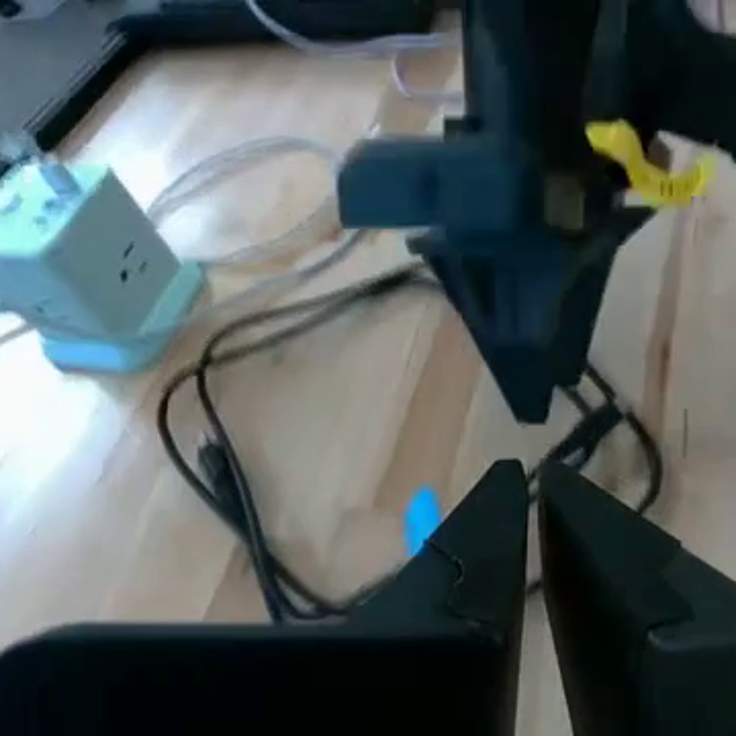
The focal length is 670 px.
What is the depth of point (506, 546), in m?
0.073
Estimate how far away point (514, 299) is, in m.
0.211
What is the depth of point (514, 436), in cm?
30.0
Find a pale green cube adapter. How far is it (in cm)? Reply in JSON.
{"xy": [84, 266], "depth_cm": 32.3}
